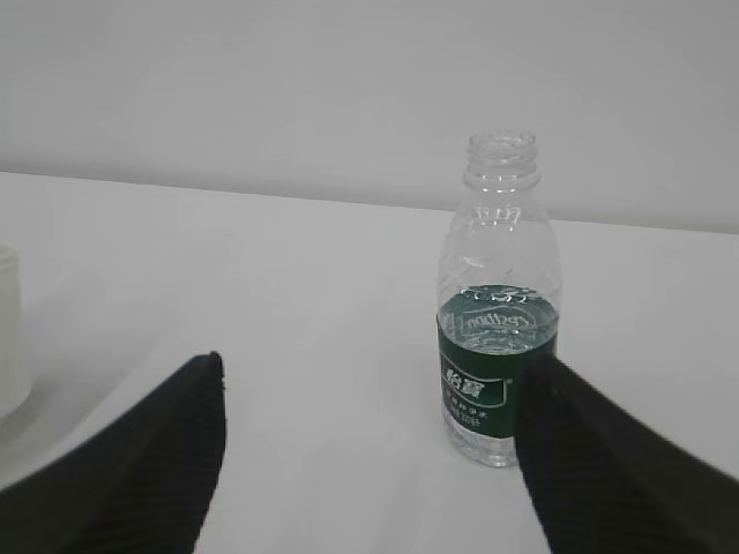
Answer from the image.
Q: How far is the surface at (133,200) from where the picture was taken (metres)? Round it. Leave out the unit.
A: 0.63
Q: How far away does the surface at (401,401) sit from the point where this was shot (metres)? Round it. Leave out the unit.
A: 0.34
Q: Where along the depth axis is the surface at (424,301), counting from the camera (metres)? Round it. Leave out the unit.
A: 0.42
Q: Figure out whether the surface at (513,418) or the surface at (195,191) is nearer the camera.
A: surface at (513,418)
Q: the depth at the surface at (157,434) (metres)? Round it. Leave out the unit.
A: 0.09
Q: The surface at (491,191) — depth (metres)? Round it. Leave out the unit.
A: 0.24
